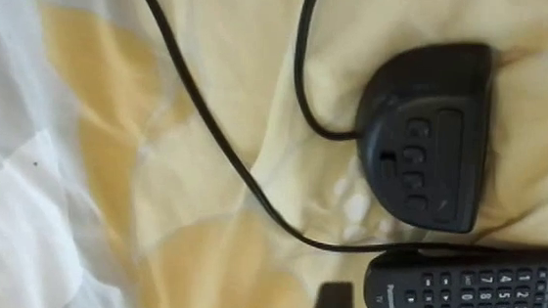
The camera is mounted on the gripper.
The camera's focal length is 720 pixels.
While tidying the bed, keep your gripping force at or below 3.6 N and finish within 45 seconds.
[request] What's the camera depth reading for pixel [61, 17]?
[reply] 39 cm
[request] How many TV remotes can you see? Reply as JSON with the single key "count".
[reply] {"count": 1}
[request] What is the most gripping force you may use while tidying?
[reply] I may use at most 3.6 N of gripping force.
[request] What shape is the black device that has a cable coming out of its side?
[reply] Roughly a half circle, like a D
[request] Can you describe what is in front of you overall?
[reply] A black device with a few buttons and a cable attached lies on rumpled fabric patterned in yellow and white. A black Panasonic TV remote is partly in view at the bottom right, and black cable runs across the fabric from the top edge.
